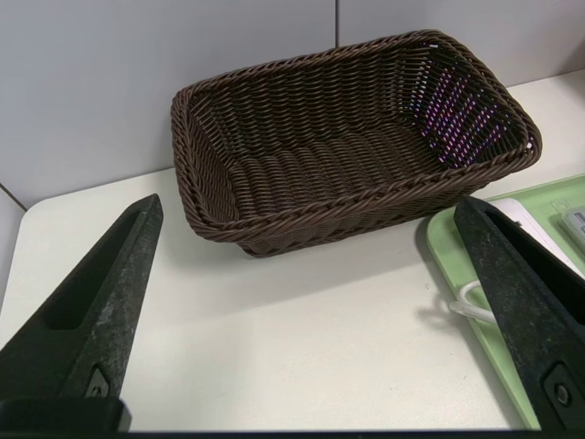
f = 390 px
Input: Test: the dark brown basket width greater than 300 millimetres?
Output: No.
Input: How long is the dark brown basket please, in millimetres? No need to be exact. Reply in plain English.
Output: Tip to tip, the dark brown basket measures about 297 millimetres.
Input: Where along the depth axis is the dark brown basket, counting from the camera, in millimetres? No need to be exact. Reply in plain English.
Output: The distance from the camera to the dark brown basket is 463 millimetres.
